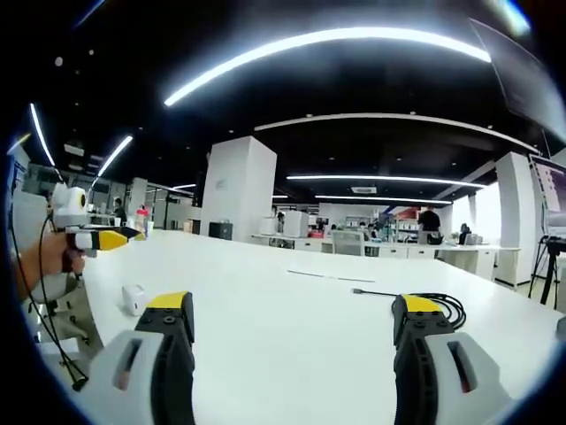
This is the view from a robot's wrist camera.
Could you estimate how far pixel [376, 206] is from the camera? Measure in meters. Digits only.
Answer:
5.091
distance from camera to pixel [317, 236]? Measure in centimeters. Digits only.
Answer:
329.9
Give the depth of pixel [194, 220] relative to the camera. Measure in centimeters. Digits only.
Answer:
369.7
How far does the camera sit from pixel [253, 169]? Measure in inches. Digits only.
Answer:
133.4
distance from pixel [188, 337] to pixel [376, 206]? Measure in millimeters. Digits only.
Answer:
5608
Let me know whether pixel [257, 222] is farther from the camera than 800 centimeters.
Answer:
No.
